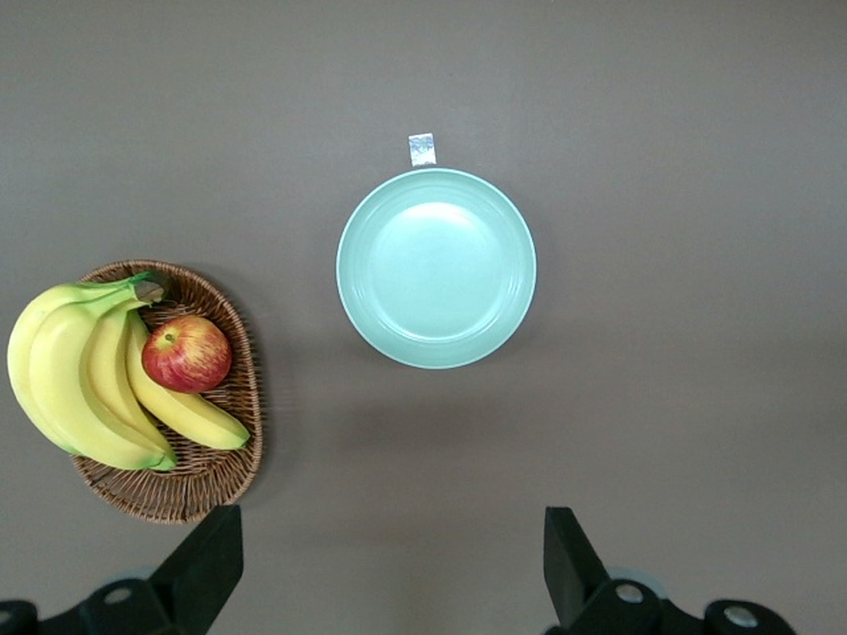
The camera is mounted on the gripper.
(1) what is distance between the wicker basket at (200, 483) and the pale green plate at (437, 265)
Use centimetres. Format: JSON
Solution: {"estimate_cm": 35.3}
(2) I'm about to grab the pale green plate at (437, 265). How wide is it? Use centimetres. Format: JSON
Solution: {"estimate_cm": 20.0}
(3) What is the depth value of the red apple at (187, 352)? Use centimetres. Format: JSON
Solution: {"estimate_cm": 48.0}
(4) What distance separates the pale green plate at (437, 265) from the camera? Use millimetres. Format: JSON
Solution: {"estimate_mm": 526}
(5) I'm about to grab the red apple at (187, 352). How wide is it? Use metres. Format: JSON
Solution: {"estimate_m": 0.078}
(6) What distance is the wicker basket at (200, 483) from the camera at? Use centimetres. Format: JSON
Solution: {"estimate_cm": 56.2}
